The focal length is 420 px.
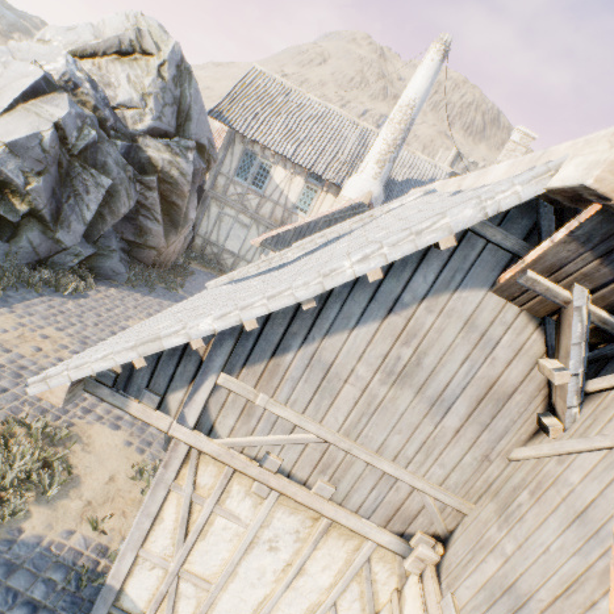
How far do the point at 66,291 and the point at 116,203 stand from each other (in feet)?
11.4

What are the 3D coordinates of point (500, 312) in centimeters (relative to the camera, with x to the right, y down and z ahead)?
(129, 5, 287)

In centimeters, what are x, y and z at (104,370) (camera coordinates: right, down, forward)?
(-159, 50, 322)

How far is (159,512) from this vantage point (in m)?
3.75

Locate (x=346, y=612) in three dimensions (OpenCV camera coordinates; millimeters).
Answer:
(378, 2917, 3780)

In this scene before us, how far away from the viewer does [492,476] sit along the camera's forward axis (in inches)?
123

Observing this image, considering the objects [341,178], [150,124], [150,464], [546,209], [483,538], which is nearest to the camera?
[546,209]

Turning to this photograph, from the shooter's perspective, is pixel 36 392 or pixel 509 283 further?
pixel 36 392

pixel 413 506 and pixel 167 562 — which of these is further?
pixel 167 562

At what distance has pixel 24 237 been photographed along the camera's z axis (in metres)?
11.0

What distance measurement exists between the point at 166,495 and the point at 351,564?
71.0 inches

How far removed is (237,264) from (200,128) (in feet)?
20.9

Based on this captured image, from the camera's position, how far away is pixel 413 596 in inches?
134

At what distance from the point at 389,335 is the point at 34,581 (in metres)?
4.96

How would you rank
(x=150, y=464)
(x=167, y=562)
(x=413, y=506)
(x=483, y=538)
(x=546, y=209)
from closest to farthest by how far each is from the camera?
(x=546, y=209) < (x=483, y=538) < (x=413, y=506) < (x=167, y=562) < (x=150, y=464)

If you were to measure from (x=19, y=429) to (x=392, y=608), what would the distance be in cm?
599

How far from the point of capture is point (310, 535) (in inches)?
143

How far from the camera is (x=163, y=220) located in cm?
1524

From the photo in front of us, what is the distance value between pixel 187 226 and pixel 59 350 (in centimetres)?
857

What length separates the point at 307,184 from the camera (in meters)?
19.1

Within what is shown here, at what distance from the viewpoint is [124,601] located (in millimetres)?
4043

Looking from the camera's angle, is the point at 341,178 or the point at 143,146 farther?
the point at 341,178

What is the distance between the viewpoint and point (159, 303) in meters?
13.3
